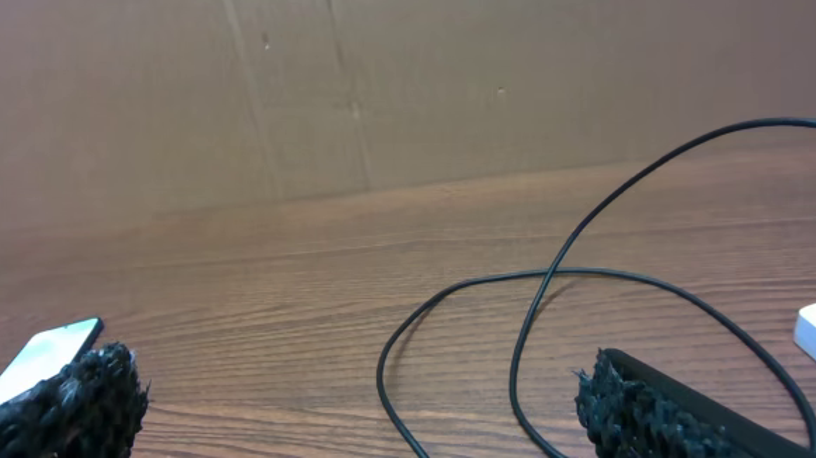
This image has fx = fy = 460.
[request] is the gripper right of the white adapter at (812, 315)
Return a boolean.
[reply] False
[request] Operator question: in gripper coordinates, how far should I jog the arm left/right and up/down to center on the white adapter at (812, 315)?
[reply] Right 10.7 in / down 4.3 in
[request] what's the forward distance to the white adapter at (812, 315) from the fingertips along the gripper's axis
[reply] 6.2 in
